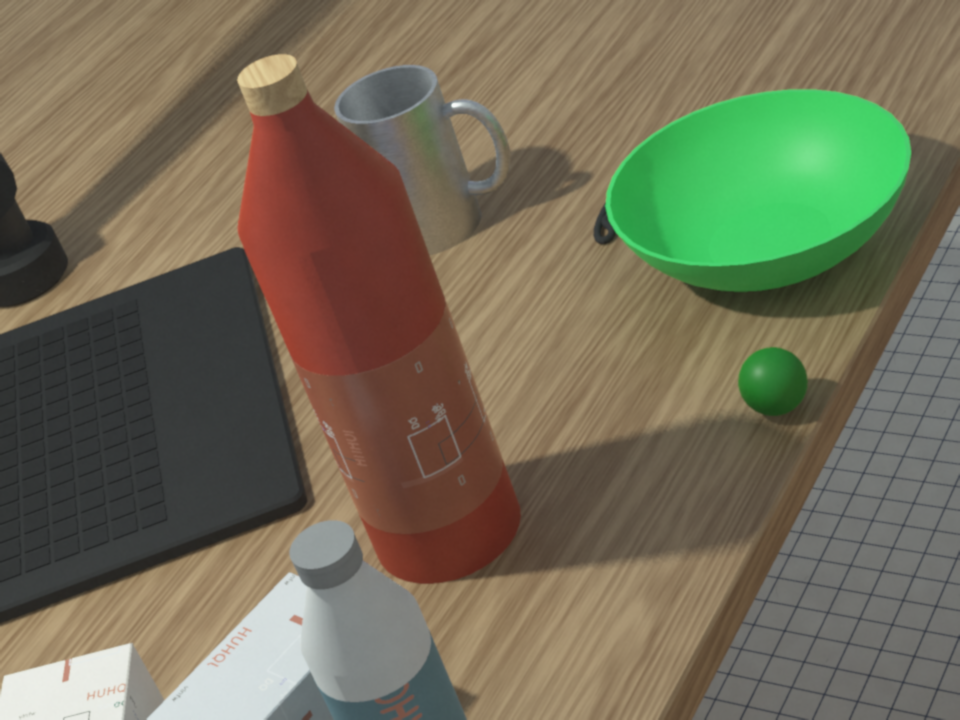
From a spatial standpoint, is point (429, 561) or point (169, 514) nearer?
point (429, 561)

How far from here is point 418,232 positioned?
0.94m

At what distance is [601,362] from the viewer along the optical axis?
1.15 metres

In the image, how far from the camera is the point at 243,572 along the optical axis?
1.09m

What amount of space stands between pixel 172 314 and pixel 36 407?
0.12 metres

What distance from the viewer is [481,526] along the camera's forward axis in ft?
3.35

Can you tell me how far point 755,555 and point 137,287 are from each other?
565 millimetres

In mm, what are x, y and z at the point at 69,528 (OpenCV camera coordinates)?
(-257, 105, 1146)

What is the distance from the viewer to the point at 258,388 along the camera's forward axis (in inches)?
47.63

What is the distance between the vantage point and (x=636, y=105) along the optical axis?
1.38 metres

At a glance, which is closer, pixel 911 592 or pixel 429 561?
pixel 429 561

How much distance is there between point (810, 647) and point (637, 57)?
0.73m

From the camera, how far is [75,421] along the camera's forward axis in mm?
1237

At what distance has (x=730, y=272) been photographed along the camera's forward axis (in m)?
1.10

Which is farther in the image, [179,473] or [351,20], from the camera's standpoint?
[351,20]

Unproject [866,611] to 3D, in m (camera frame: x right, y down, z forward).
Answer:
(0.402, 0.262, 1.908)

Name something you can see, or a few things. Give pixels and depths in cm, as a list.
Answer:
- bottle [371, 335]: 92.9 cm
- mug [424, 147]: 125.3 cm

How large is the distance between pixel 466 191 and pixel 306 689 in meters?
0.49
